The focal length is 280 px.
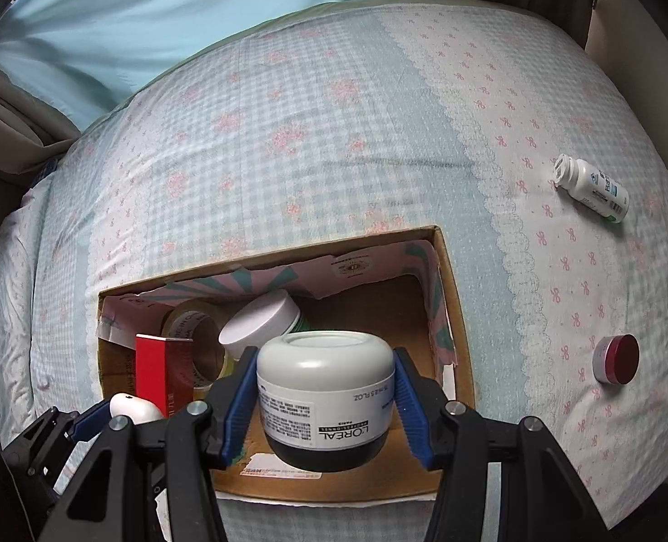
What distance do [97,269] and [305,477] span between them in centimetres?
44.9

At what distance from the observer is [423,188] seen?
26.8cm

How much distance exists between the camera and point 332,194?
0.931 feet

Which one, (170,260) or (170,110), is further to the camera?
(170,110)

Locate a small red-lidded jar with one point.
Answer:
(616,359)

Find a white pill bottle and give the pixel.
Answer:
[594, 191]

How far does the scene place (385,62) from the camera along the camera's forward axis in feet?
1.031

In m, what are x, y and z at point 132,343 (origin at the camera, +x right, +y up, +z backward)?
(-0.214, -0.075, -0.233)

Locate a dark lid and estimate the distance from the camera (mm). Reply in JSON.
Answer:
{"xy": [328, 458], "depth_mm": 81}

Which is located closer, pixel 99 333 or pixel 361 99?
pixel 99 333

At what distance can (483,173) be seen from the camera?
0.848ft

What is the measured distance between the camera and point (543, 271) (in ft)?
0.745

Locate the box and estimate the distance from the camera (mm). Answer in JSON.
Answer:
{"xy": [453, 300], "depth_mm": 150}

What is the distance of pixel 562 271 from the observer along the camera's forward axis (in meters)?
0.221

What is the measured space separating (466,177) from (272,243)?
0.718 feet

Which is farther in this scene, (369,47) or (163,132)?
(163,132)

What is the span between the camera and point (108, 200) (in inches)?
14.73

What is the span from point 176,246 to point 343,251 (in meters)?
0.245

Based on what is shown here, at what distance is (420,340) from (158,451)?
0.219m

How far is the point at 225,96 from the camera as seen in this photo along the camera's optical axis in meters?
0.358

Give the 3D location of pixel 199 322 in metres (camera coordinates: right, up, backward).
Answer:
(-0.147, -0.056, -0.278)
